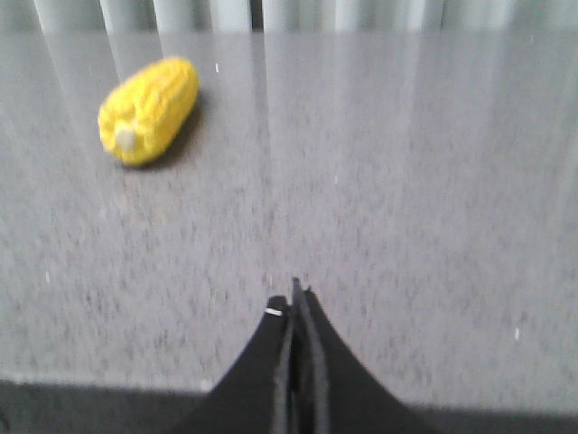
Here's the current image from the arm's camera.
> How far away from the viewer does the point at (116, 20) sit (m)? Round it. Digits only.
0.72
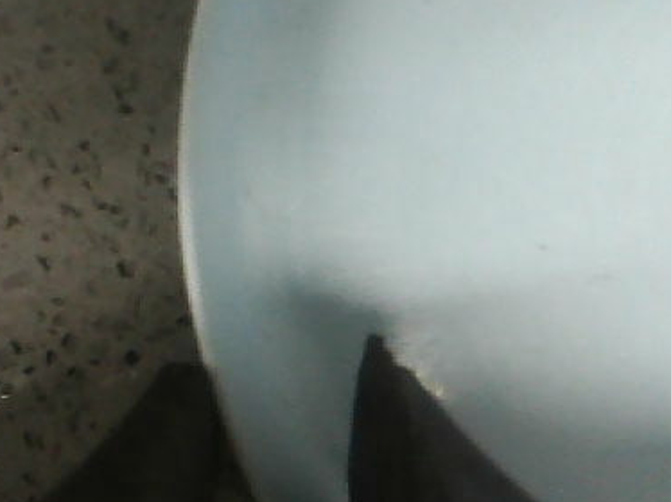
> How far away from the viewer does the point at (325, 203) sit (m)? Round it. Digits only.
0.13
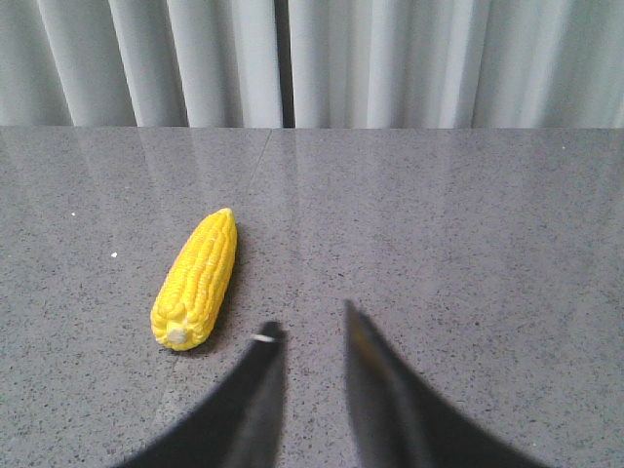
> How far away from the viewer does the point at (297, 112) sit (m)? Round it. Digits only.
0.75
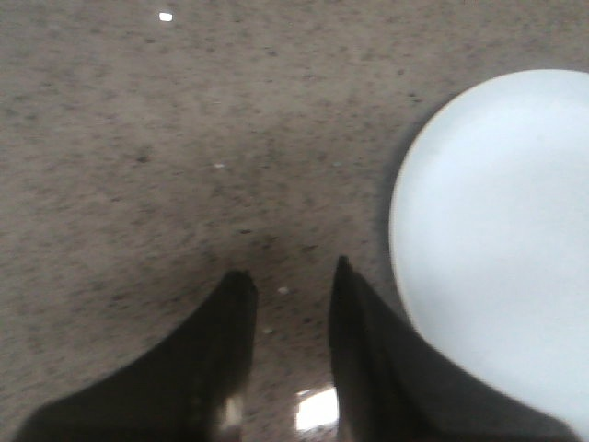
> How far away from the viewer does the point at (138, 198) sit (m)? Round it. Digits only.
0.22
